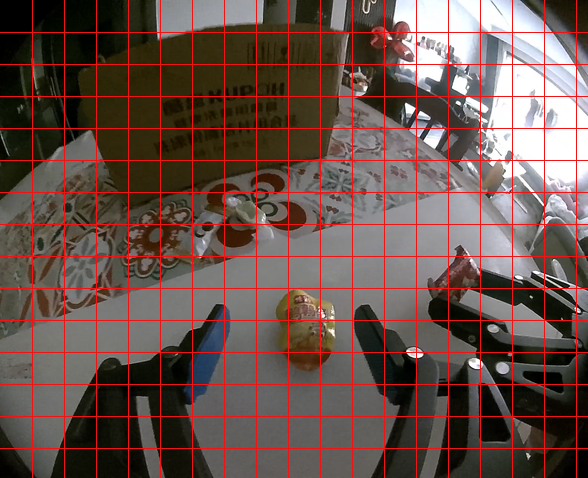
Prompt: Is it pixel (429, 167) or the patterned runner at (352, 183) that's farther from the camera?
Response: Pixel (429, 167)

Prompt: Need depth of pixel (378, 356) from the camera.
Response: 8 cm

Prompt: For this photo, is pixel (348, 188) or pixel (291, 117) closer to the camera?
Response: Pixel (291, 117)

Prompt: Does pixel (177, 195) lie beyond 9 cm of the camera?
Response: Yep

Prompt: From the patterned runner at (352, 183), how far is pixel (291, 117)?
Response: 9 cm

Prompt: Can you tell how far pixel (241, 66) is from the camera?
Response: 13 cm

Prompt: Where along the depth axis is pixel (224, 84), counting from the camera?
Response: 13 cm

